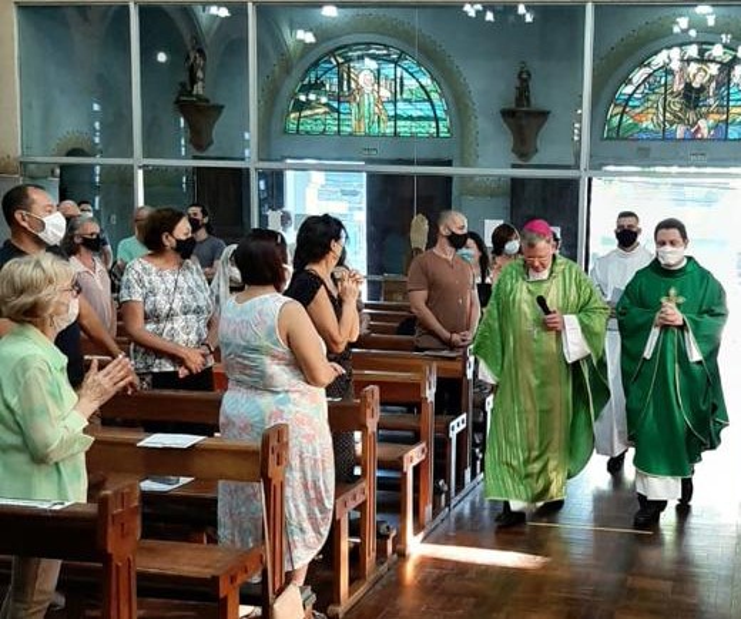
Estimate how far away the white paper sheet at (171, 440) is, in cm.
332.5
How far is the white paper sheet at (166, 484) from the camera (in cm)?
413.7
